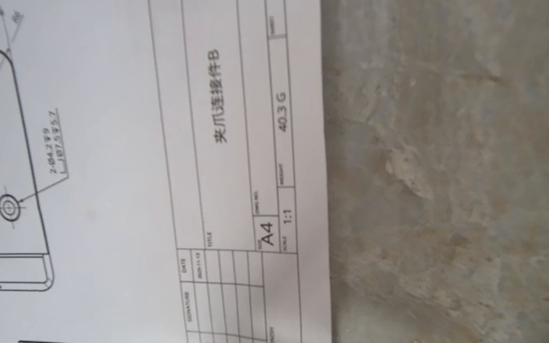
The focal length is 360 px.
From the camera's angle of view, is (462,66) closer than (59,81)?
Yes

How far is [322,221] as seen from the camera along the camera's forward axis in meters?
0.101

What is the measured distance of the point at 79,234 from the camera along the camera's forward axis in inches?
4.99

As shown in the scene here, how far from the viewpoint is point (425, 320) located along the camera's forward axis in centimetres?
9.3

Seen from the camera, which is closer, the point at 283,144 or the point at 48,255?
the point at 283,144

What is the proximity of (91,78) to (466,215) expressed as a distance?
113mm

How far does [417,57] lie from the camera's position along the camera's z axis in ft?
0.296

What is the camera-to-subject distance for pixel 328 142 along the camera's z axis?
99mm

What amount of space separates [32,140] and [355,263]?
0.108m

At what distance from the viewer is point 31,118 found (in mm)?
128

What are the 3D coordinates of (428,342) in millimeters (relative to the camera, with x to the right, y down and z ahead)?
(43, 45, 93)

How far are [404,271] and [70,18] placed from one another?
11.8 centimetres

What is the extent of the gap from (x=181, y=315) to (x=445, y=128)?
0.095 meters

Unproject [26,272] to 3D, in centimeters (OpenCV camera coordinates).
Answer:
(-8.4, 3.4, 13.5)

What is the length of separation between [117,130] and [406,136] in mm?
84

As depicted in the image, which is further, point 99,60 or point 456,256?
point 99,60

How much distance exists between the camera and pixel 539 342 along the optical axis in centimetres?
8.3

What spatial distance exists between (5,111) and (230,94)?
0.077 m

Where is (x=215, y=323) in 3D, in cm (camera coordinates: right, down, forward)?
(-1.8, 4.5, 11.4)

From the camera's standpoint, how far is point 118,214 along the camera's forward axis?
0.397ft

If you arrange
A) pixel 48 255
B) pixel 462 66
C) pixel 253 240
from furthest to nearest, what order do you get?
pixel 48 255, pixel 253 240, pixel 462 66

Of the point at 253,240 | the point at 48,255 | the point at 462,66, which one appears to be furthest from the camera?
the point at 48,255

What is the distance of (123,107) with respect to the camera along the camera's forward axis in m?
0.117
